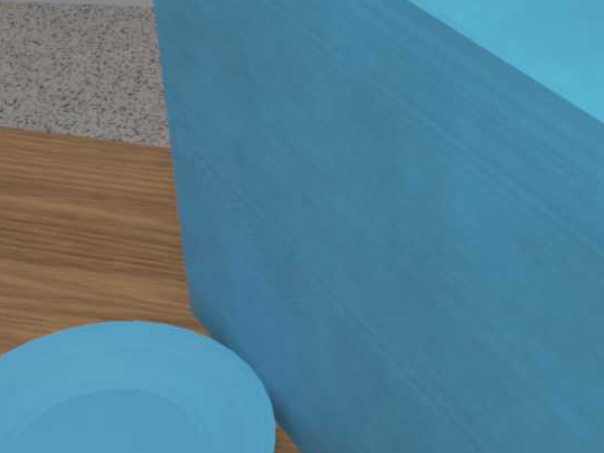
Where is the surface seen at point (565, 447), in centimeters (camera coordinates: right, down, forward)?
(8.5, 7.2, 32.2)

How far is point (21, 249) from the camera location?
2.298 feet

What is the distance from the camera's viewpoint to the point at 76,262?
27.10 inches

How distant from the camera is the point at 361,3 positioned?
0.345m

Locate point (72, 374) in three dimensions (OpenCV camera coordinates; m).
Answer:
(-0.132, 0.085, 0.590)

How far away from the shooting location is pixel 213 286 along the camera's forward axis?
59.0 cm

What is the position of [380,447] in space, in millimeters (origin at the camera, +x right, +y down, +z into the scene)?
(35, 100, 453)

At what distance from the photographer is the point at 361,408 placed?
0.457 metres

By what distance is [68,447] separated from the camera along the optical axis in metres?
0.552

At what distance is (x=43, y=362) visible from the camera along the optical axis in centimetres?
59.0

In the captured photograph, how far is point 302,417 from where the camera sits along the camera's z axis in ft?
1.738

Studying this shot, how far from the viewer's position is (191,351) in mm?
592
